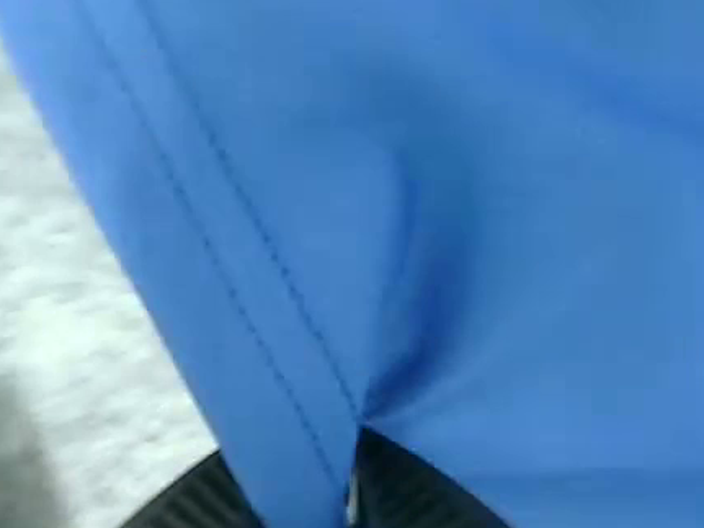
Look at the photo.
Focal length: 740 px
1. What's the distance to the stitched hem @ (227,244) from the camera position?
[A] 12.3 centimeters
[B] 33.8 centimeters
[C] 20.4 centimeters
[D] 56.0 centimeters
[A] 12.3 centimeters
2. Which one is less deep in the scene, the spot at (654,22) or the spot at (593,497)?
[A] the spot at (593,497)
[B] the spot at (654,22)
[B] the spot at (654,22)
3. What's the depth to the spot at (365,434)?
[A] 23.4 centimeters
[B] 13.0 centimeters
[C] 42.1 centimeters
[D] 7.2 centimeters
[B] 13.0 centimeters
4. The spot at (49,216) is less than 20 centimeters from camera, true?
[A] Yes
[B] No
[A] Yes
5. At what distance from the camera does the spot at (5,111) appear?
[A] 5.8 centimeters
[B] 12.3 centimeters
[B] 12.3 centimeters
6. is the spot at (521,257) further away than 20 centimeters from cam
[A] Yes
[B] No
[B] No
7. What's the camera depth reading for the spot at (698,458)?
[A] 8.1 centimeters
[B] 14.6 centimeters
[B] 14.6 centimeters
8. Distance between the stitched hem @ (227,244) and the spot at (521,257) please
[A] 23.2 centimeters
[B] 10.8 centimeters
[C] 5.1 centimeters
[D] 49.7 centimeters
[C] 5.1 centimeters
